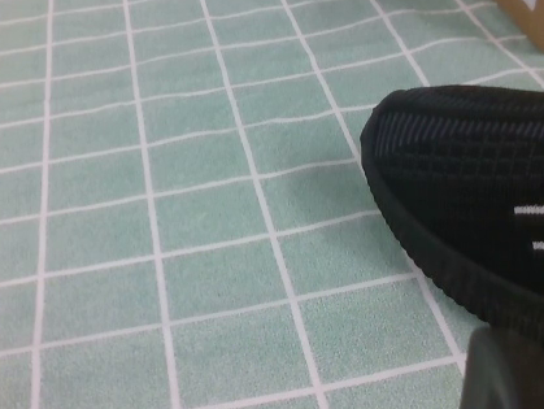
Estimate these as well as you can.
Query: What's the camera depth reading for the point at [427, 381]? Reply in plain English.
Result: The range from the camera to the point at [427, 381] is 260 millimeters.
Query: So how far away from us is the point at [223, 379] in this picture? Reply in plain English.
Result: The point at [223, 379] lies at roughly 264 millimeters from the camera.
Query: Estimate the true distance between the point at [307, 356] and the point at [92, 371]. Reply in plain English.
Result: The point at [92, 371] lies at a distance from the point at [307, 356] of about 75 millimeters.
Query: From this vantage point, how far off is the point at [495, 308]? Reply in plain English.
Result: Measured from the camera, the point at [495, 308] is 266 millimeters away.
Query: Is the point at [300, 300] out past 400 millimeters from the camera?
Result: nope
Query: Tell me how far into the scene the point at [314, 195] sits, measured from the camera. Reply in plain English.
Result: Along the camera's viewing axis, the point at [314, 195] is 336 millimeters out.
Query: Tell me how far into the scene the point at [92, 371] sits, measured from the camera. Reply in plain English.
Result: Measured from the camera, the point at [92, 371] is 270 millimeters away.
